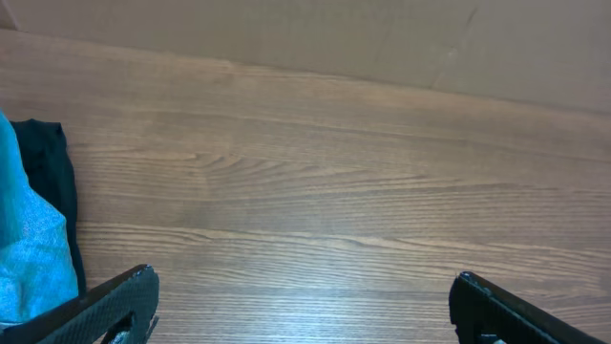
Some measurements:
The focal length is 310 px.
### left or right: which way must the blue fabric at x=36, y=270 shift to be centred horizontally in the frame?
right

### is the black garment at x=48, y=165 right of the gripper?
No.

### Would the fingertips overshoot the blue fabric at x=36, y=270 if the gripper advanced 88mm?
No.

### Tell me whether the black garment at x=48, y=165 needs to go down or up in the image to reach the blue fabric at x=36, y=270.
down

